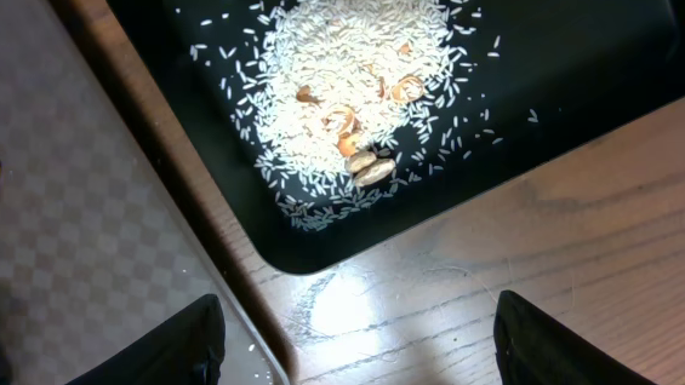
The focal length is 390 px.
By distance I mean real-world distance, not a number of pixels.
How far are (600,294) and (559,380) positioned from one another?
0.777 ft

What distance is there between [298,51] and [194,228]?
0.128 m

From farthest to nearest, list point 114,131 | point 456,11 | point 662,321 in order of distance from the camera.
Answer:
point 662,321
point 114,131
point 456,11

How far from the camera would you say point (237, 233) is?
0.254 m

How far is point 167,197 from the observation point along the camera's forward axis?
9.46 inches

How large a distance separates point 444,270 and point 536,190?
7.6 centimetres

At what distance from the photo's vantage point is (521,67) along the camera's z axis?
0.218 m

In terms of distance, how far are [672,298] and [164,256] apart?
1.100ft

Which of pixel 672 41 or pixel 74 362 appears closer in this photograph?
pixel 672 41

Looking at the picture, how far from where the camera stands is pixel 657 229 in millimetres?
244

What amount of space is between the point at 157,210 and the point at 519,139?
225 millimetres

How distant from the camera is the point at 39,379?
28.1 centimetres

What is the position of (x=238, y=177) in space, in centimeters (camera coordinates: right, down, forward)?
(-5.8, -0.9, 22.2)

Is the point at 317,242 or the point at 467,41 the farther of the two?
the point at 317,242

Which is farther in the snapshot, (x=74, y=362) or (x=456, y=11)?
(x=74, y=362)

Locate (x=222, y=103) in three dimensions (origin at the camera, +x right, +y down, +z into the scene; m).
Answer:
(-0.070, -0.052, 0.229)

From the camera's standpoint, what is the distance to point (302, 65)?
0.219 metres

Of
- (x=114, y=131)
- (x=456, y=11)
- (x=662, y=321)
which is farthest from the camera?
(x=662, y=321)

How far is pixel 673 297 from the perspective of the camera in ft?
0.839

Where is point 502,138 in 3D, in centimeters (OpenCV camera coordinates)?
(9.5, -3.2, 22.9)

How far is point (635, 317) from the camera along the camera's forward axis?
0.854 feet

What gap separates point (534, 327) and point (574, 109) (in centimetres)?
19.2

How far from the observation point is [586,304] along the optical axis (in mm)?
259
